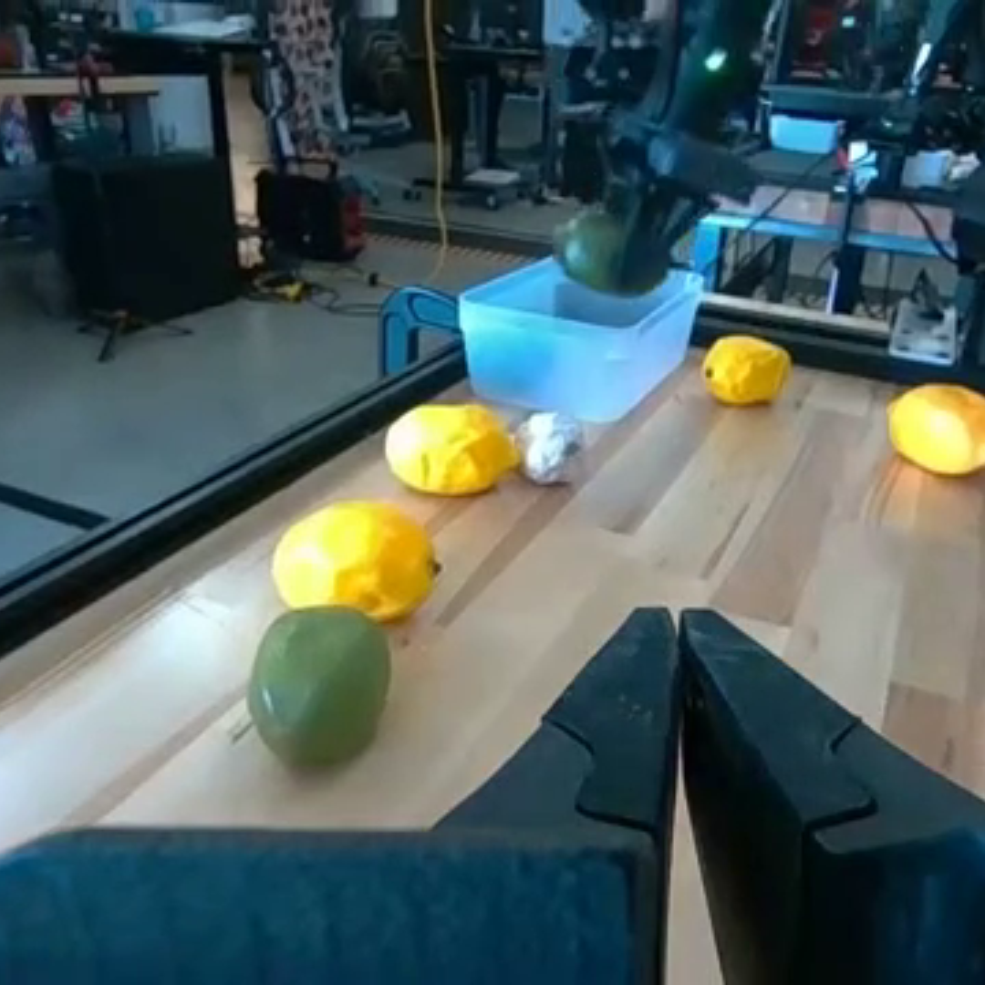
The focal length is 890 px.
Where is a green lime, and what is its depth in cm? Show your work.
Pixel: (318, 674)
Endpoints: (302, 767), (333, 609)
Apparent size = sqrt((333 - 302)^2 + (767 - 609)^2) = 161 px
Actual size: about 5.3 cm
Distance from the camera = focal length * actual size / apparent size = 890 * 5.3 / 161 = 29.3 cm
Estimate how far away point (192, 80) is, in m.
3.665
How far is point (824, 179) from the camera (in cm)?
169.2
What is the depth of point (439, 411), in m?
0.470
